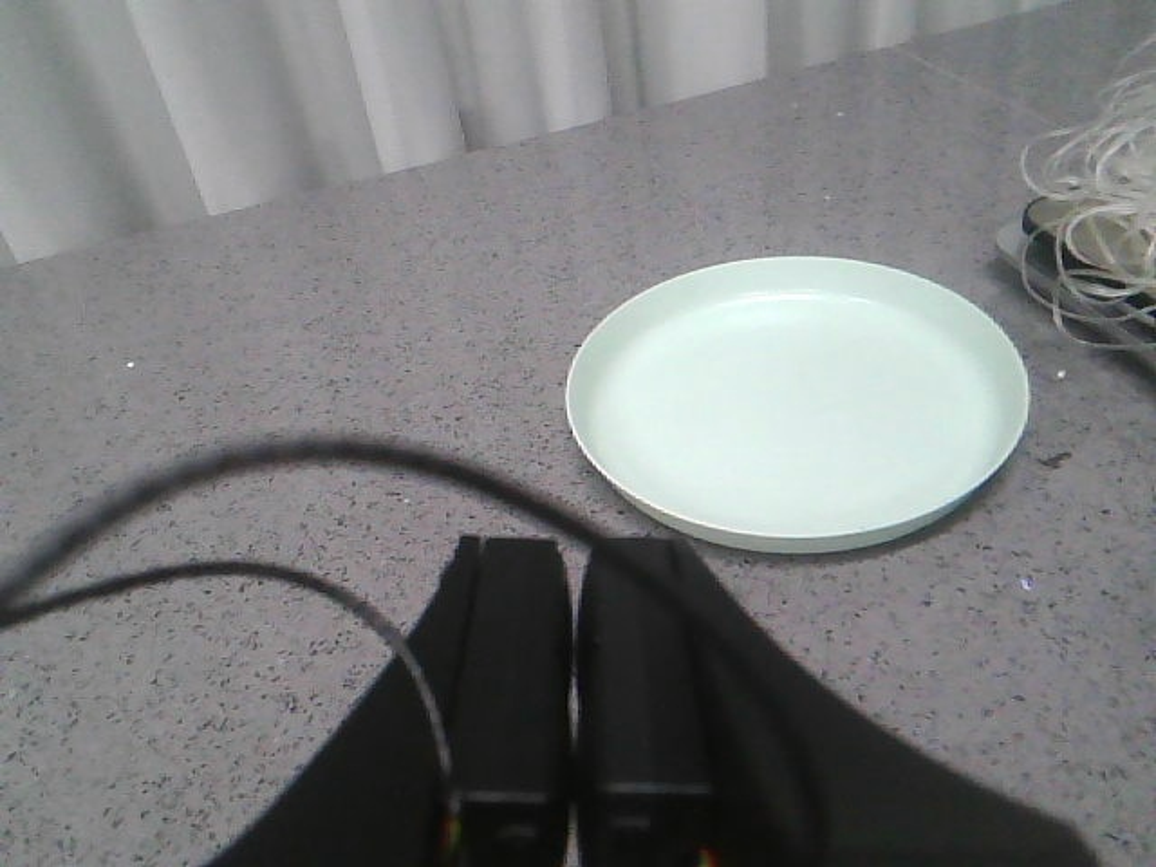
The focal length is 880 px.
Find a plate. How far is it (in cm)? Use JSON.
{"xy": [792, 405], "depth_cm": 37.6}
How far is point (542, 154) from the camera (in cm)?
63.1
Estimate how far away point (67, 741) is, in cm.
30.2
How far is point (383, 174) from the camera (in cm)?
64.5
